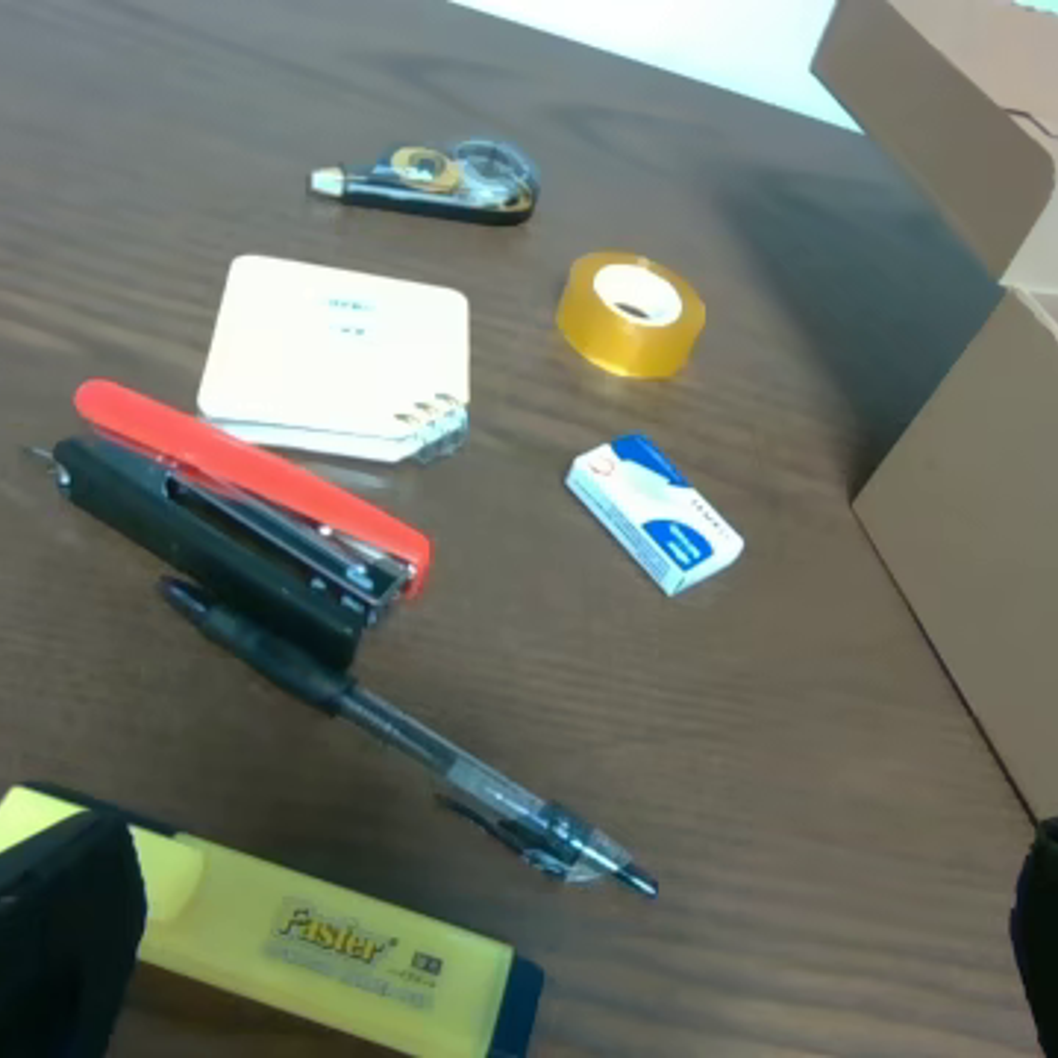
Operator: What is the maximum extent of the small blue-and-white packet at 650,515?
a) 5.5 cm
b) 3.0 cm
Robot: a) 5.5 cm
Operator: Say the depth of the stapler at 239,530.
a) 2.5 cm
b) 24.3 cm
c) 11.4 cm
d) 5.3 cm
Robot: b) 24.3 cm
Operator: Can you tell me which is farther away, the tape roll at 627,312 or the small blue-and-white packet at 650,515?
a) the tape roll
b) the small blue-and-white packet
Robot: a) the tape roll
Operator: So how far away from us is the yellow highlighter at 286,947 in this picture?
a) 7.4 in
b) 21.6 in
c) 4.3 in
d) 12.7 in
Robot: a) 7.4 in
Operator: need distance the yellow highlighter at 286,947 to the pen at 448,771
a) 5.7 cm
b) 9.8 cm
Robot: a) 5.7 cm
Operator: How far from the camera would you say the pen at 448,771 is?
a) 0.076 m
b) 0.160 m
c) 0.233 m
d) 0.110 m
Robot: c) 0.233 m
